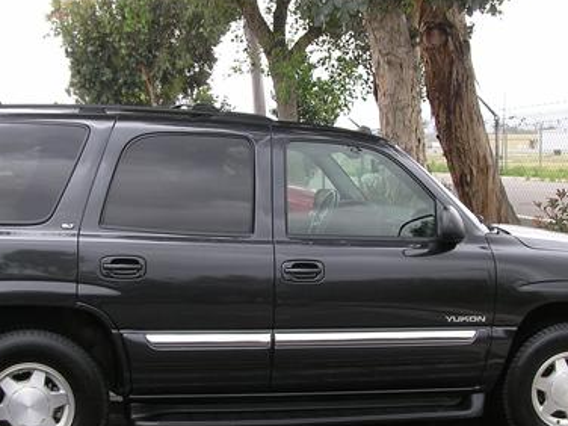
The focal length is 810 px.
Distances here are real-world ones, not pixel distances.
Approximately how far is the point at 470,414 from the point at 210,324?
156 centimetres

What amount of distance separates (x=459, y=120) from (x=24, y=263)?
6.37 meters

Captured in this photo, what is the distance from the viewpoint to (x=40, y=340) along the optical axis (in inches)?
162

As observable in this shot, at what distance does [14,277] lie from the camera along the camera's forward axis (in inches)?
160

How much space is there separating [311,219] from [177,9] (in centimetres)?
2384

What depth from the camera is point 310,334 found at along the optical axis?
4.30m

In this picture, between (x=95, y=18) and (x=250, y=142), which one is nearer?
(x=250, y=142)

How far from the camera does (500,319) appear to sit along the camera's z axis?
454 centimetres

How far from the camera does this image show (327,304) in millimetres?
4306

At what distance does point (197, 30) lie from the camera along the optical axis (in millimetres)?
28915

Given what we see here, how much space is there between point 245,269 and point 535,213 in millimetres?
11172

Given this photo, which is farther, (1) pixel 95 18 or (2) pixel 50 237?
(1) pixel 95 18

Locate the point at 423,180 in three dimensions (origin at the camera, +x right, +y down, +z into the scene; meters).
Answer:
(0.79, -0.18, 4.64)

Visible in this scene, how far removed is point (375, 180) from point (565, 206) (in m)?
4.12

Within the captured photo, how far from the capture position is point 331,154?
4.70m

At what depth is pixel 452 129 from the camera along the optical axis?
9.38 meters

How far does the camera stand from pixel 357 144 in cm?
470

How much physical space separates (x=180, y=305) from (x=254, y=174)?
2.80 ft

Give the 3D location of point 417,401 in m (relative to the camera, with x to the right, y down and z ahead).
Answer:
(0.75, 1.06, 4.59)

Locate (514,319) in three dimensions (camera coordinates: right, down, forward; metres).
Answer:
(1.28, 0.59, 4.56)

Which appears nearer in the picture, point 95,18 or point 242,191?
point 242,191
